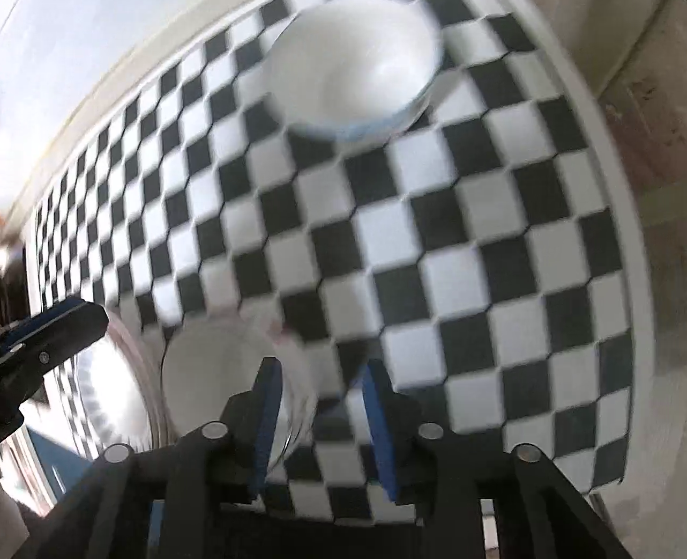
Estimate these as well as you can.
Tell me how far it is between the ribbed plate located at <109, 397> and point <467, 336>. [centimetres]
40.5
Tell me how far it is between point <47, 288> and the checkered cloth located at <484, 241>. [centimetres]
66.5
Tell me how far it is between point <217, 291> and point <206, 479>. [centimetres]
22.1
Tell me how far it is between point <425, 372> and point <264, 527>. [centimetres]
22.8
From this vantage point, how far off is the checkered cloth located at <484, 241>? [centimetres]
19.1
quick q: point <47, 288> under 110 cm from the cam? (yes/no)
yes
